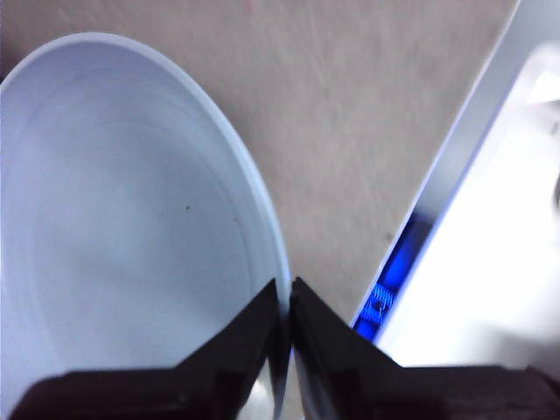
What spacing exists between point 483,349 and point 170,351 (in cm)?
31.1

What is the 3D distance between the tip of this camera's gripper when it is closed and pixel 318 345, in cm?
3.7

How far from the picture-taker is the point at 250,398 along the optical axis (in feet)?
0.259

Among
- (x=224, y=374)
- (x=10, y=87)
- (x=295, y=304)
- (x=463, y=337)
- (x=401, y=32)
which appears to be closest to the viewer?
(x=224, y=374)

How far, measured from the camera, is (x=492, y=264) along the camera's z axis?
38.4cm

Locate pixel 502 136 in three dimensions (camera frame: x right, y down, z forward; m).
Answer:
(0.218, -0.075, 0.403)

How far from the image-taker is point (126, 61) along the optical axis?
0.160m

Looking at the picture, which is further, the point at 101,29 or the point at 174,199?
the point at 101,29

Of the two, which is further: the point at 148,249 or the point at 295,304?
the point at 148,249

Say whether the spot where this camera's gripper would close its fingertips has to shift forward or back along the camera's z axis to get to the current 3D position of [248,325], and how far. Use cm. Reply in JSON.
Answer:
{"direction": "back", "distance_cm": 2.7}

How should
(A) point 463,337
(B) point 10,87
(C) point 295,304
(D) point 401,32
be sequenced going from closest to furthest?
(C) point 295,304
(B) point 10,87
(A) point 463,337
(D) point 401,32

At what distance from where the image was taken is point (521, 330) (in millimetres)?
371

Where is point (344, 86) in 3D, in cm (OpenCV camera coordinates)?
(6.1, -13.2, 42.2)

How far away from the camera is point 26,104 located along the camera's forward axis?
177mm

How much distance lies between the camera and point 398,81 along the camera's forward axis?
418 millimetres

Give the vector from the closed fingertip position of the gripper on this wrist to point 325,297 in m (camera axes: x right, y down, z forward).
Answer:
(0.037, 0.056, 0.266)

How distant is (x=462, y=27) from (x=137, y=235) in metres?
0.405

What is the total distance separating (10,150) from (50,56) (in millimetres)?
54

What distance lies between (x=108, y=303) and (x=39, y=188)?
0.065 m

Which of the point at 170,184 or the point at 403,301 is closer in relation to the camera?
the point at 170,184

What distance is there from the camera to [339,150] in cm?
41.2

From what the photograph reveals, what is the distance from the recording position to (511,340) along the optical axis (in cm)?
37.0

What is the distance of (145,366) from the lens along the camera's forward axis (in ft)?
0.605

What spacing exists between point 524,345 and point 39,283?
0.392 metres

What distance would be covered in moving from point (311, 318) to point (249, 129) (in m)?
0.344

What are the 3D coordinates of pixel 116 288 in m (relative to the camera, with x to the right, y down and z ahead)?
(-0.081, 0.037, 0.191)

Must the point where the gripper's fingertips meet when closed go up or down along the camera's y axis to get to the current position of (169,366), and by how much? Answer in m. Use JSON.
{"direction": "down", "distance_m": 0.041}
